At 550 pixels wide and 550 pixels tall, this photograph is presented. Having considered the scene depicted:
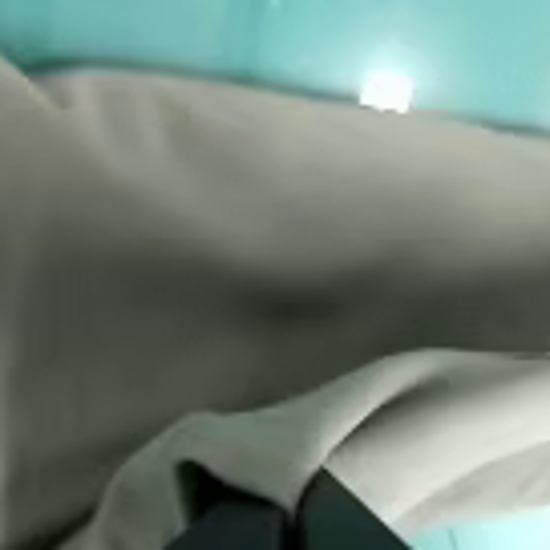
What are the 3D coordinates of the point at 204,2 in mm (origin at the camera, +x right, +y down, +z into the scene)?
(-20, -77, 278)

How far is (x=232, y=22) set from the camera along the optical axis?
285 millimetres

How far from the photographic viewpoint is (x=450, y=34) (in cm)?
32.6

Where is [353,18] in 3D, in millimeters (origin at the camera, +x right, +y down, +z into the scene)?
(25, -80, 306)

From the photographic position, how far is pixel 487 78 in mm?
336

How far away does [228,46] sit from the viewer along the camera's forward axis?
0.286 meters

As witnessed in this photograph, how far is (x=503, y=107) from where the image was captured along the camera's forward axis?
0.342m

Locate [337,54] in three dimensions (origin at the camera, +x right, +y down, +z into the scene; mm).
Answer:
(20, -69, 306)

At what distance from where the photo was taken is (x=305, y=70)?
301 millimetres

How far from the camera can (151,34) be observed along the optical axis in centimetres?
27.3

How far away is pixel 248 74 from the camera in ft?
0.958

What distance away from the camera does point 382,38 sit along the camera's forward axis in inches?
12.31
